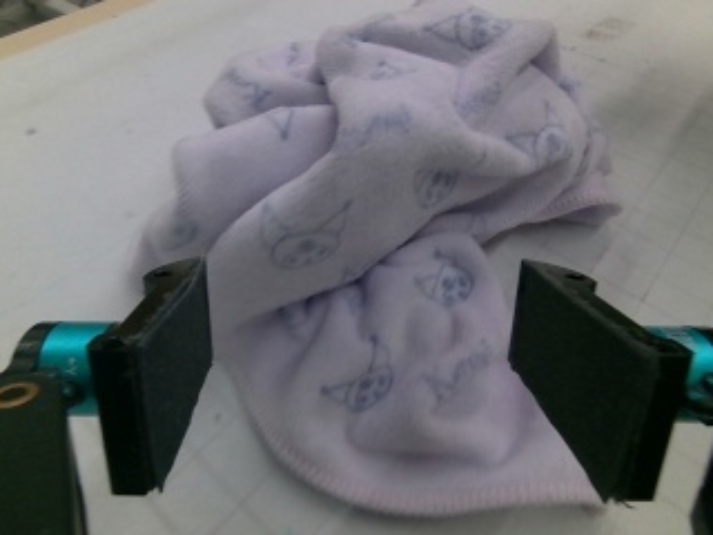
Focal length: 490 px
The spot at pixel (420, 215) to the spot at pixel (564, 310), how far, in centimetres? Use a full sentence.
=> The segment joining the spot at pixel (420, 215) and the spot at pixel (564, 310) has a length of 9.0 cm.
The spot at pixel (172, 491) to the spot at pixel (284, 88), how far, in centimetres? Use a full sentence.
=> The segment joining the spot at pixel (172, 491) and the spot at pixel (284, 88) has a length of 15.8 cm.
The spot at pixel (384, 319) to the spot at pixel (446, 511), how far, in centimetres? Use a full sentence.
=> The segment joining the spot at pixel (384, 319) and the spot at pixel (446, 511) has a length of 6.5 cm.
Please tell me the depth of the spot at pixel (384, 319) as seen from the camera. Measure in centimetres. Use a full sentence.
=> In camera coordinates, the spot at pixel (384, 319) has a depth of 17.4 cm.
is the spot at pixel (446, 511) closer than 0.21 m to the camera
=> yes
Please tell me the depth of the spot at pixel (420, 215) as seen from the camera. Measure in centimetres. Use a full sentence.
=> The z-distance from the camera to the spot at pixel (420, 215) is 17.5 cm.
